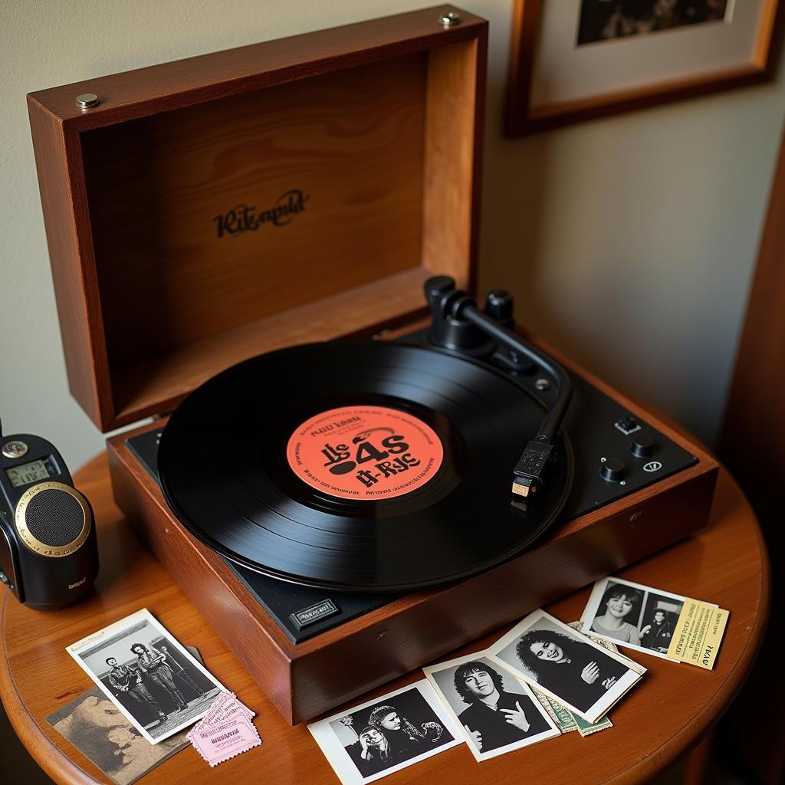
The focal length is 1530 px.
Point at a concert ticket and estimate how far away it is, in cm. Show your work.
Location: (224, 730)
Opposite edges: (202, 757), (246, 706)
Size in pixels = sqrt((246 - 202)**2 + (757 - 706)**2) = 67 px
Real size ~ 4.4 cm
Distance = focal length * real size / size in pixels = 1530 * 4.4 / 67 = 100.5 cm
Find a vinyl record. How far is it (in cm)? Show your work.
Location: (359, 467)
Opposite edges: (159, 458), (569, 473)
Size in pixels = sqrt((569 - 159)**2 + (473 - 458)**2) = 410 px
Real size ~ 29.4 cm
Distance = focal length * real size / size in pixels = 1530 * 29.4 / 410 = 109.7 cm
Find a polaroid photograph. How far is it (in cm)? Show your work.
Location: (148, 676)
Opposite edges: (93, 633), (201, 717)
Size in pixels = sqrt((201 - 93)**2 + (717 - 633)**2) = 137 px
Real size ~ 9.4 cm
Distance = focal length * real size / size in pixels = 1530 * 9.4 / 137 = 105.0 cm
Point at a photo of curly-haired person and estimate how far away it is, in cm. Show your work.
Location: (566, 665)
Opposite edges: (503, 636), (625, 691)
Size in pixels = sqrt((625 - 503)**2 + (691 - 636)**2) = 134 px
Real size ~ 9.2 cm
Distance = focal length * real size / size in pixels = 1530 * 9.2 / 134 = 105.0 cm
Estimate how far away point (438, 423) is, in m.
1.144
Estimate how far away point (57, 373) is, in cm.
126.2
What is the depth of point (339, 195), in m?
1.265
